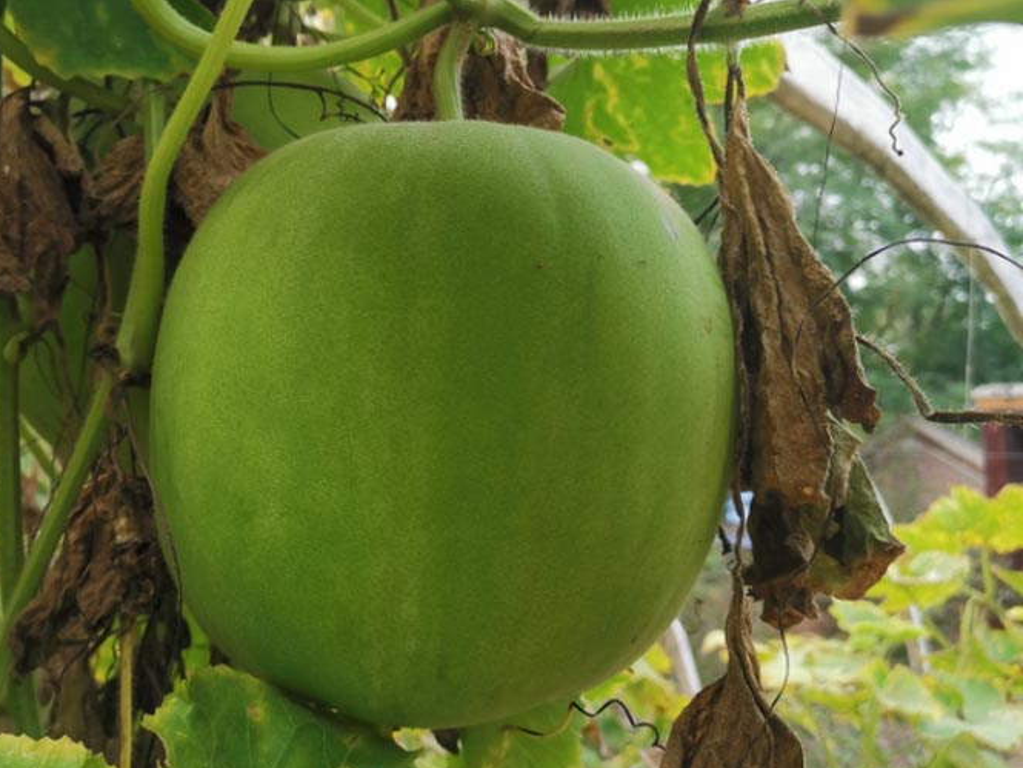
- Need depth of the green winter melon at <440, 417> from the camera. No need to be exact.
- 72 centimeters or so.
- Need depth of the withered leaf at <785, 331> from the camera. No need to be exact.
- 81 centimeters or so.
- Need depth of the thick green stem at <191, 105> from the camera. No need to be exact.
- 79 centimeters or so.
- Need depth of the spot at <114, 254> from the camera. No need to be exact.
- 93 centimeters or so.
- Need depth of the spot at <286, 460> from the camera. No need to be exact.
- 73 centimeters or so.
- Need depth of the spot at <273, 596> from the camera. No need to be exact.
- 74 centimeters or so.
